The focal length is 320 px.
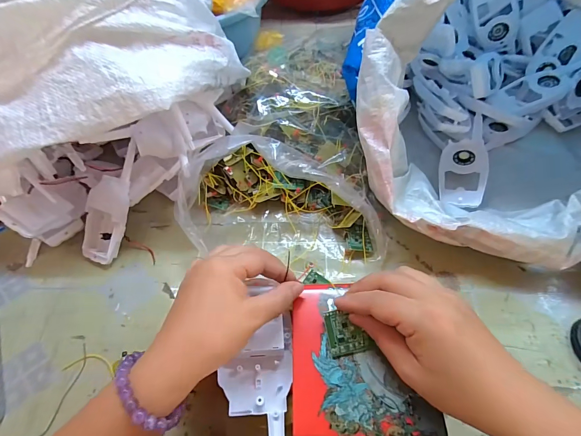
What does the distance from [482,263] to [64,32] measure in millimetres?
510

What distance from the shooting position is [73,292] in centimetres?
38.7

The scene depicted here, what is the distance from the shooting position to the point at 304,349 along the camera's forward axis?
255 mm

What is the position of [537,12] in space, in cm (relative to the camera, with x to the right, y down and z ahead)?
(37.7, -31.3, 48.1)

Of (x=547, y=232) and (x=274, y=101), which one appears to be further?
(x=274, y=101)

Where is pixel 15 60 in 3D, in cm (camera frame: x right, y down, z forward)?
(-26.0, -14.8, 29.8)

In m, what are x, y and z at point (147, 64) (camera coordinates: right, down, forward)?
(-0.142, -0.153, 0.314)

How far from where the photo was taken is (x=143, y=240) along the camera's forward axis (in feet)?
1.410

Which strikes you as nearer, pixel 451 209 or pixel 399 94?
pixel 399 94

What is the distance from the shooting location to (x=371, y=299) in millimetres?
222

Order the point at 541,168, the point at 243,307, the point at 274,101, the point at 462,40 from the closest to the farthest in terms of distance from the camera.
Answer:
1. the point at 243,307
2. the point at 274,101
3. the point at 541,168
4. the point at 462,40

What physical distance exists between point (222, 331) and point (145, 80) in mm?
249

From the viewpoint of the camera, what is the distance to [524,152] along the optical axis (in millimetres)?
478

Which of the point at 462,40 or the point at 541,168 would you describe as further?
the point at 462,40

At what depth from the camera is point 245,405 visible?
252 millimetres

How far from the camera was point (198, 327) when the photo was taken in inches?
8.20

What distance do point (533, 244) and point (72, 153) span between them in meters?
0.553

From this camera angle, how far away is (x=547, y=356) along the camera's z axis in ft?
1.066

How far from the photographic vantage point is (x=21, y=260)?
417mm

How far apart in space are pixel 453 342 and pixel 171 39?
370 mm

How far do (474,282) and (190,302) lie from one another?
0.327 meters

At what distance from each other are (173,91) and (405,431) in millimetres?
353

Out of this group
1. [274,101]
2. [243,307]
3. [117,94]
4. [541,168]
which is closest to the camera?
[243,307]
